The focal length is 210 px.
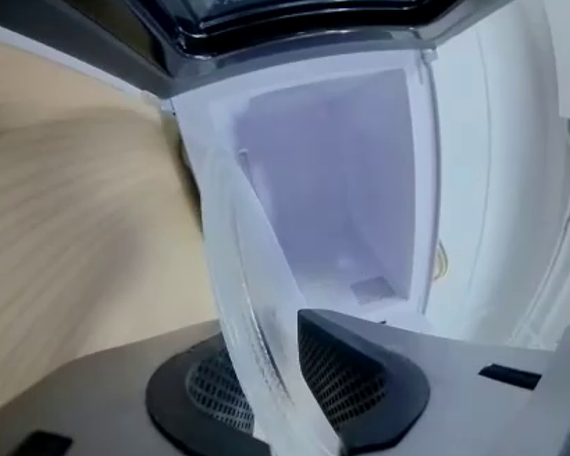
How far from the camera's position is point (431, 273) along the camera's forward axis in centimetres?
24.3

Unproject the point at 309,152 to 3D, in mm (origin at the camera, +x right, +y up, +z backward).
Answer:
(48, 148, -392)

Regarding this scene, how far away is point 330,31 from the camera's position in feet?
0.309

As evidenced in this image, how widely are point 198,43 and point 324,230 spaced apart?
0.399 metres

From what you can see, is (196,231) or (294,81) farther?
(196,231)

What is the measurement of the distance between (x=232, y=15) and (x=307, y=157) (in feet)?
1.067

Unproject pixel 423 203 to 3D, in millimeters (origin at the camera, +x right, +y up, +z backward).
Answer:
(146, 23, -200)

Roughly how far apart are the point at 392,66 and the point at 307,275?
32.0 centimetres

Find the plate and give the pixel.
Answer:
(259, 312)

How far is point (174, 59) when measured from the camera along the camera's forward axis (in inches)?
3.56

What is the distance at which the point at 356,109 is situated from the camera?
265mm

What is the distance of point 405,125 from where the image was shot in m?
0.176

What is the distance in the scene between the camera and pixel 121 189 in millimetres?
108

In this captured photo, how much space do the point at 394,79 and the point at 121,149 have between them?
0.779 feet

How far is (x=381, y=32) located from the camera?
0.099 metres

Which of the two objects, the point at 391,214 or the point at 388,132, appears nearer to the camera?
the point at 388,132

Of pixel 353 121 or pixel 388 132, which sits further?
pixel 353 121

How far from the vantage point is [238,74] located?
12.9 cm
